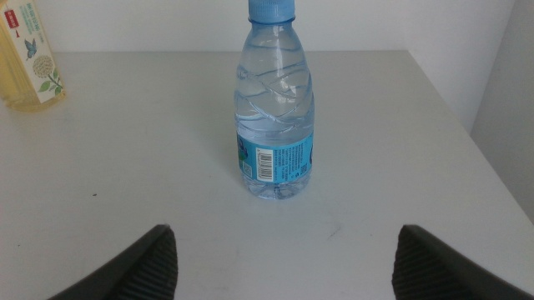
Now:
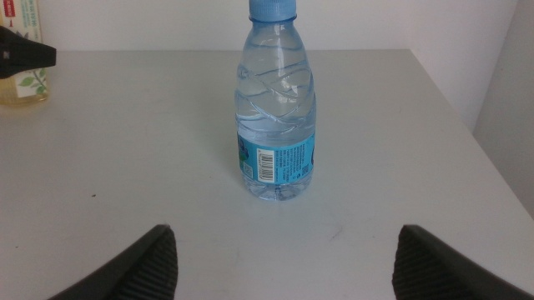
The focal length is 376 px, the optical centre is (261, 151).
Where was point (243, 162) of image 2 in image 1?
[242, 161]
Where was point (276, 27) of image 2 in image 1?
[275, 28]
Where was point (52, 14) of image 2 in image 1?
[52, 15]
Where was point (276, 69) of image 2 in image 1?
[275, 70]
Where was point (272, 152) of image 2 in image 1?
[271, 151]
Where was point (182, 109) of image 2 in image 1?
[181, 109]
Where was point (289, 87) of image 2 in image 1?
[288, 88]
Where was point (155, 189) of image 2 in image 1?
[155, 188]
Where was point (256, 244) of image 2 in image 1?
[255, 242]
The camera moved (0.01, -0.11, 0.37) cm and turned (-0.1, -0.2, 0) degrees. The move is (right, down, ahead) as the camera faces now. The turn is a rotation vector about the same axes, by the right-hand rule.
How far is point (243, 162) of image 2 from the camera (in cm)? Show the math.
In image 1: (242, 161)
Lens distortion: small
With the camera's turn undone = (242, 161) rotated by (0.1, 0.2, 0) degrees = (243, 160)
Disparity in y = 160 - 162 = -2 px, too small to triangulate
Depth by eye ≈ 30.9 cm
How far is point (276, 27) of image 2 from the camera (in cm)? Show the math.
In image 1: (275, 28)
Lens distortion: small
With the camera's turn undone = (275, 28) rotated by (0.1, 0.2, 0) degrees = (276, 27)
Disparity in x = 276 - 276 = 0 px, too small to triangulate
Depth by eye ≈ 24.7 cm
